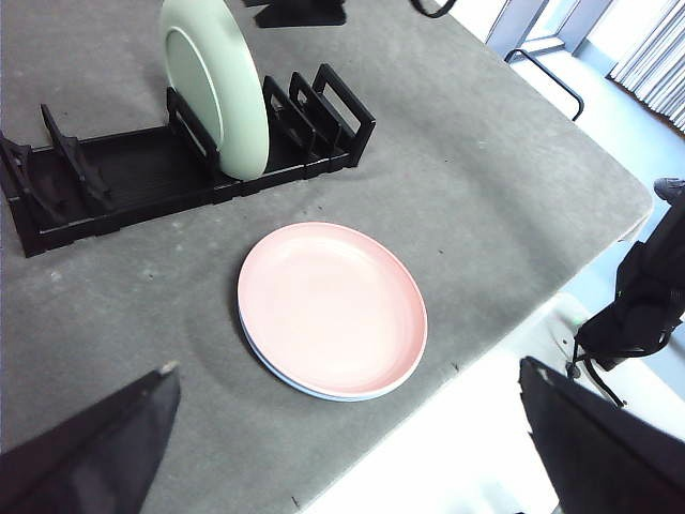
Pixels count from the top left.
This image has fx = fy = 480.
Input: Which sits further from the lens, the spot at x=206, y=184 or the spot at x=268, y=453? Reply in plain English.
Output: The spot at x=206, y=184 is the farther one.
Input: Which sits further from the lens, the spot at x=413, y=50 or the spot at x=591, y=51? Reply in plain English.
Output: The spot at x=591, y=51 is the farther one.
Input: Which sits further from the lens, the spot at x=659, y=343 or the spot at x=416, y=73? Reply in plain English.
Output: The spot at x=416, y=73 is the farther one.
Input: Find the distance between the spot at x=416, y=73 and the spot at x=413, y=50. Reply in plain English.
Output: Around 7.4 centimetres.
